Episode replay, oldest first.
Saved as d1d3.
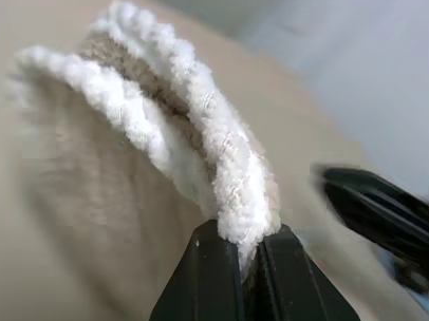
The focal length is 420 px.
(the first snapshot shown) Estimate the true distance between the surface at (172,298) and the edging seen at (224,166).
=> approx 2.9 cm
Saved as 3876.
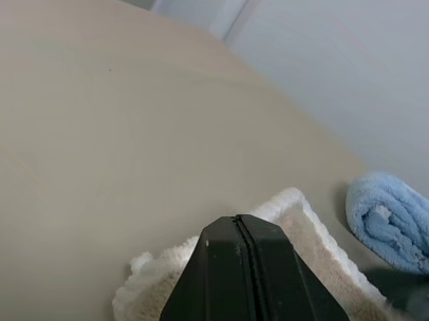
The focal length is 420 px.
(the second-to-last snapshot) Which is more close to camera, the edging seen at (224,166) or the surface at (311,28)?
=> The closer one is the edging seen at (224,166).
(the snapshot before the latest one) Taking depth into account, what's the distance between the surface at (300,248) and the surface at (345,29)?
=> 90.2 cm or so.
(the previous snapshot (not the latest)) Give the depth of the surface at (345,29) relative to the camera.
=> That's 89.3 cm.
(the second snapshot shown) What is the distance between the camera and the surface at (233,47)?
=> About 89.4 cm from the camera.
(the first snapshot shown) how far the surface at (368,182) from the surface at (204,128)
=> The distance is about 17.5 cm.
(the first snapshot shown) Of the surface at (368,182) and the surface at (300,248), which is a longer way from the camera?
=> The surface at (368,182) is farther.
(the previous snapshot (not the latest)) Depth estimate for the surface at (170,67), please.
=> Somewhere near 10.5 cm.
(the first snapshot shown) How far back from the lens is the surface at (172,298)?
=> About 6.5 cm from the camera.
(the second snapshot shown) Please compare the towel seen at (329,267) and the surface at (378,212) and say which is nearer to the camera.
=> The towel seen at (329,267) sits closer.
